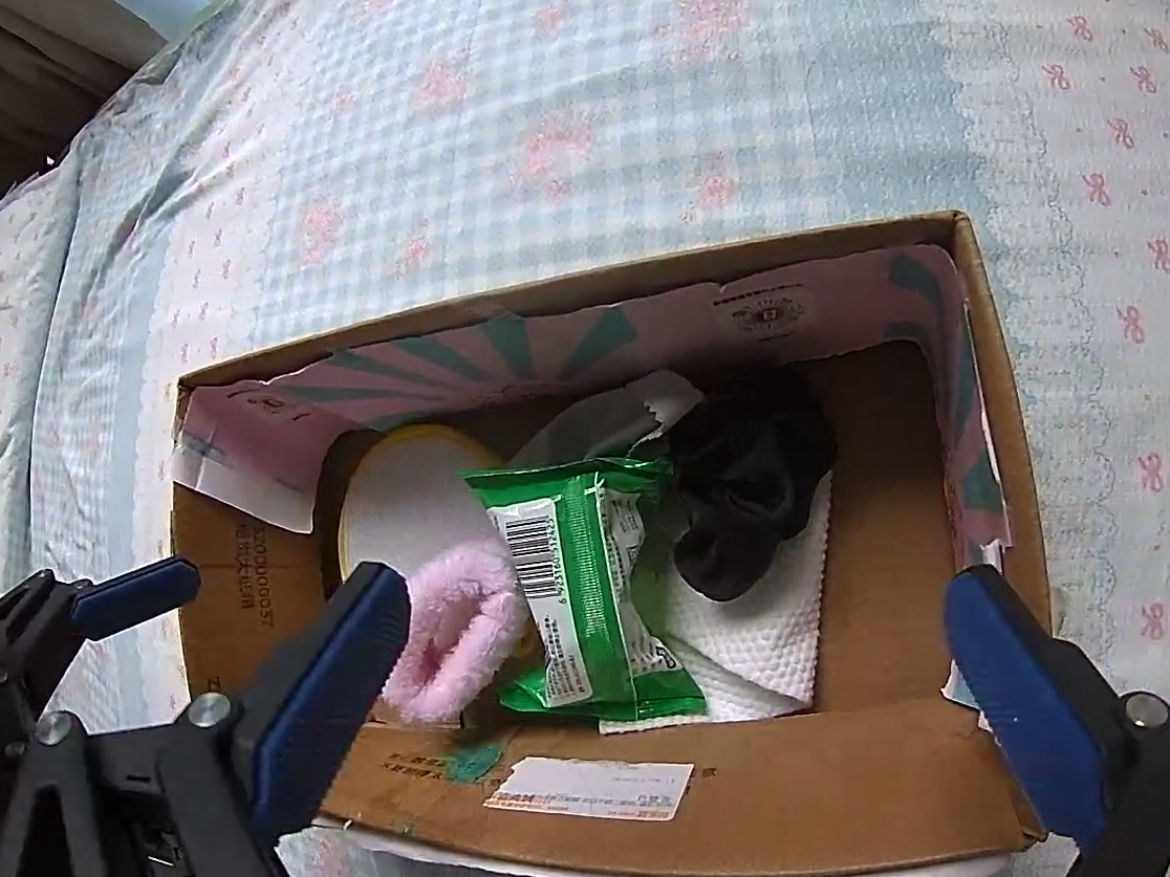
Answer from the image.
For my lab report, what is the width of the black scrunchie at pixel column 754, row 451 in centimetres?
Roughly 6.9 centimetres
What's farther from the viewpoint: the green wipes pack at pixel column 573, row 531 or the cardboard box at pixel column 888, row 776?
The green wipes pack
